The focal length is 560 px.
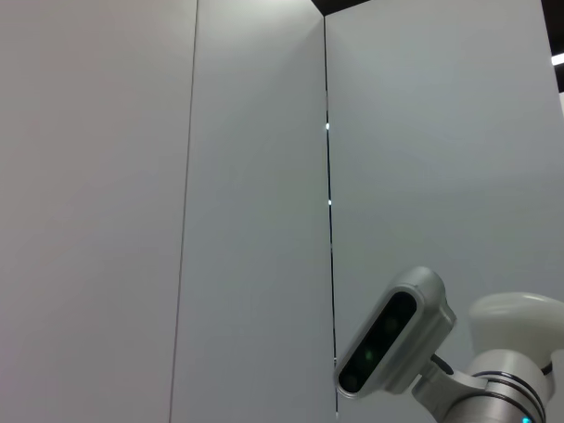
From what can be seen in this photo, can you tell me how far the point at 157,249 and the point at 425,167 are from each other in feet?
1.743

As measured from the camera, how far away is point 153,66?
26.30 inches

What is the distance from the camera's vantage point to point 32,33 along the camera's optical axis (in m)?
0.520

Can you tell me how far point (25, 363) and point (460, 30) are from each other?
2.873ft

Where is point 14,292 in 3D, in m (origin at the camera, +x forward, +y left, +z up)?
(0.459, 0.218, -0.066)

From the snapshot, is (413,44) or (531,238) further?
(413,44)

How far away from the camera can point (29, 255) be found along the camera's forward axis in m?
0.477

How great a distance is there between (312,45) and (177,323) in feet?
2.232

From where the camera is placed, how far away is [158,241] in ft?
2.037

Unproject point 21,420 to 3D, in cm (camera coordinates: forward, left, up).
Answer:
(44.5, 20.5, -16.5)

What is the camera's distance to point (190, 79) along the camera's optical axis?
2.393 ft

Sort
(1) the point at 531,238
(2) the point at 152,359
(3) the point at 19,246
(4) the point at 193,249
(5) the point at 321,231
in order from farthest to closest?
(5) the point at 321,231
(1) the point at 531,238
(4) the point at 193,249
(2) the point at 152,359
(3) the point at 19,246

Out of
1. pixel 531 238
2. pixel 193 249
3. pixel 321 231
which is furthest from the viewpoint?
pixel 321 231

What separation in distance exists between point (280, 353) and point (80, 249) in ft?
1.227

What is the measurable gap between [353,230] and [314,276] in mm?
123

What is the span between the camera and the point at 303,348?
86.6 centimetres

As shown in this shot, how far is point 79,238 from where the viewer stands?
52.6 centimetres

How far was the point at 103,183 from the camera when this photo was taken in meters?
0.565

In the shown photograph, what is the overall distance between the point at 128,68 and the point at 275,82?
0.358 metres

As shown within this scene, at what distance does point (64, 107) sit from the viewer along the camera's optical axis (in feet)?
1.769

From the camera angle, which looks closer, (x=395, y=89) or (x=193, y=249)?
(x=193, y=249)

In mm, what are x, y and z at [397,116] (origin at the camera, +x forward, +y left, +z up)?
(1023, -207, 171)

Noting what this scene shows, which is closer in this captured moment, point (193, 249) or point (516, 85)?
point (193, 249)
